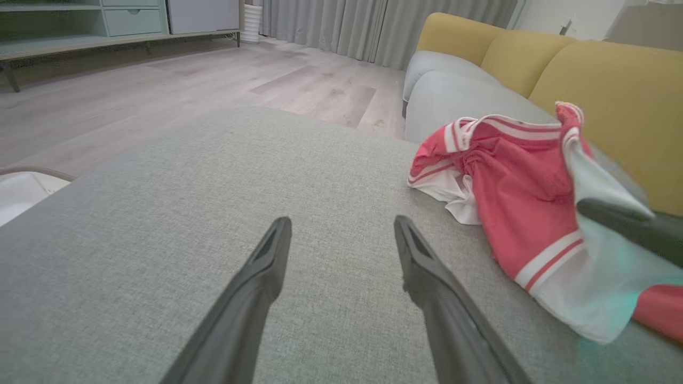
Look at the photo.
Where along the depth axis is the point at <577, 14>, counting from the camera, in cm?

164.6 centimeters

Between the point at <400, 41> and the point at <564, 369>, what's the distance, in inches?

147.2 inches

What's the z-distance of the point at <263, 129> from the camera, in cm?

38.1 centimeters

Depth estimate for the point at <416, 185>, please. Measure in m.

0.303 meters

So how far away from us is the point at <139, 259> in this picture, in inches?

7.4 inches

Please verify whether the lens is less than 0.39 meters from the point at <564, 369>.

Yep

